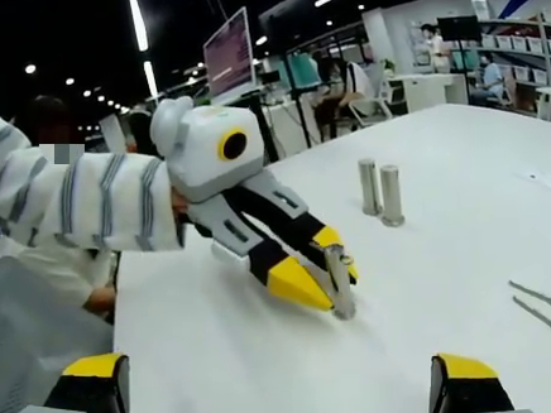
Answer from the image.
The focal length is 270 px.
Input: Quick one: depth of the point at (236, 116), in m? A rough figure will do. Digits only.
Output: 0.19
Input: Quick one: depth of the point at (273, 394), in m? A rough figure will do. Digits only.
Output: 0.14
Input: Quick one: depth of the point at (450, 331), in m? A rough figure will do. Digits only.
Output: 0.14
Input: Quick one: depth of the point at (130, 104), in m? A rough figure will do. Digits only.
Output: 4.60
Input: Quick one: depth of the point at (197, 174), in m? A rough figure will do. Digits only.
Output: 0.19
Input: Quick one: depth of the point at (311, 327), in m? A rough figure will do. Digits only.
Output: 0.19
